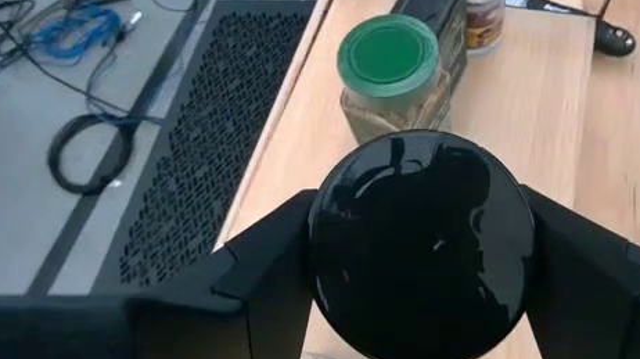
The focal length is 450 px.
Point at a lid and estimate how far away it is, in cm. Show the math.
Position in the image: (389, 56)
Endpoints: (338, 56), (438, 56)
Apparent size = 438 - 338 = 100 px
True size ≈ 4.4 cm
Distance from the camera = focal length · true size / apparent size = 450 · 4.4 / 100 = 19.8 cm
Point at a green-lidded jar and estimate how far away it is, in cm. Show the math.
Position in the image: (395, 97)
Endpoints: (344, 84), (441, 66)
Apparent size = √((441 - 344)² + (84 - 66)²) = 99 px
True size ≈ 4.2 cm
Distance from the camera = focal length · true size / apparent size = 450 · 4.2 / 99 = 19.1 cm
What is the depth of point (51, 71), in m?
1.678
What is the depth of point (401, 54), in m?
0.194
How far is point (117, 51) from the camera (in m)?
1.674
